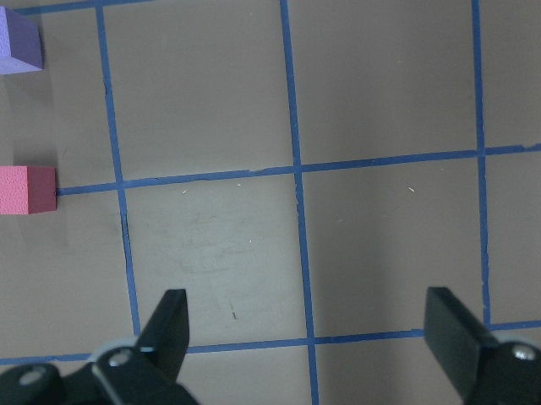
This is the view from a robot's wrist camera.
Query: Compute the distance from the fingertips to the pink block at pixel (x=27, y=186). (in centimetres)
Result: 44.9 centimeters
